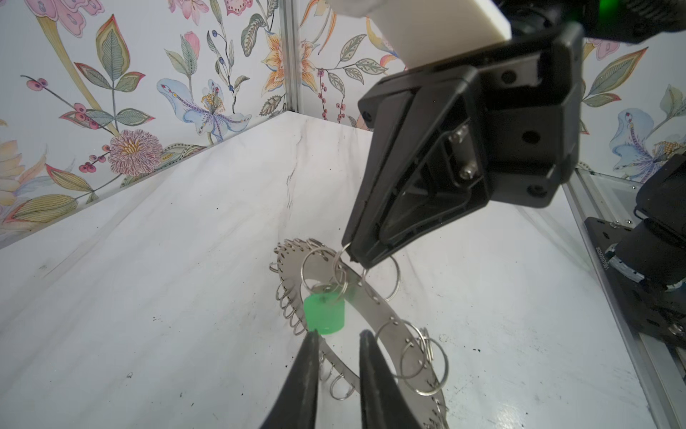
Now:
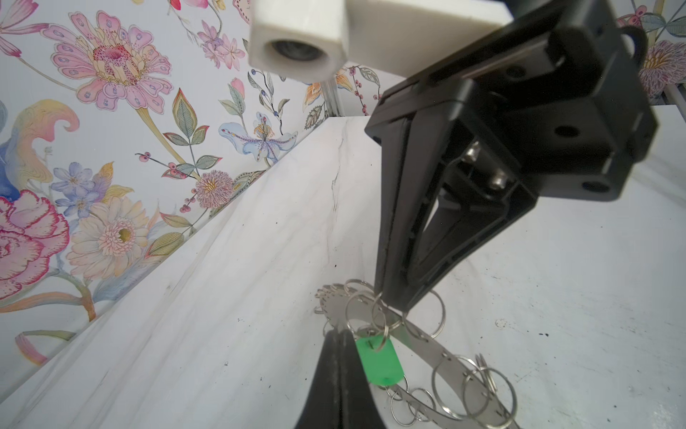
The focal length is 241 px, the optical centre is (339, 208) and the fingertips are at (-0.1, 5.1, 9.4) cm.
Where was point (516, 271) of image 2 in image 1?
[456, 291]
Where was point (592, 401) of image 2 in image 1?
[511, 410]
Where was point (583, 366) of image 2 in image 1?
[505, 378]
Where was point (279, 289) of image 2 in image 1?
[215, 286]
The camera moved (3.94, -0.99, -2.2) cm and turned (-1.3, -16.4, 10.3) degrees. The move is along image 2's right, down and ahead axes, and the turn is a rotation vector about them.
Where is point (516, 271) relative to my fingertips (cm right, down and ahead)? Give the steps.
In image 1: (456, 291)
Lens distortion: small
Without the rotation = (456, 291) rotated by (1.3, 16.4, -10.3) degrees = (573, 269)
Parallax in x = 573 - 516 = 57 px
Pixels from centre = 573 - 339 = 234 px
Depth = (focal length * move right - pixels from centre * move ahead) / parallax = (241 * 3.94 - 234 * (-2.2)) / 57 = (949.54 - (-514.8)) / 57 = 1464.34 / 57 = 25.7 cm
Right of the camera ~ 19.0 cm
Down from the camera ~ 6.3 cm
Offset = (right, down, depth) - fingertips = (19.0, 6.3, 25.7) - (-0.1, 5.1, 9.4) = (19.1, 1.2, 16.3) cm
If I closed now, would that point be between the fingertips? no
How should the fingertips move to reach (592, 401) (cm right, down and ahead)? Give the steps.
In image 1: (511, 410)
Lens distortion: small
Without the rotation = (511, 410) rotated by (1.3, 16.4, -10.3) degrees = (691, 417)
Parallax in x = 691 - 592 = 99 px
Pixels from centre = 691 - 339 = 352 px
Depth = (focal length * move right - pixels from centre * move ahead) / parallax = (241 * 3.94 - 352 * (-2.2)) / 99 = (949.54 - (-774.4)) / 99 = 1723.94 / 99 = 17.4 cm
Right of the camera ~ 18.3 cm
Down from the camera ~ 13.1 cm
Offset = (right, down, depth) - fingertips = (18.3, 13.1, 17.4) - (-0.1, 5.1, 9.4) = (18.4, 8.0, 8.0) cm
If I closed now, would that point be between the fingertips? no
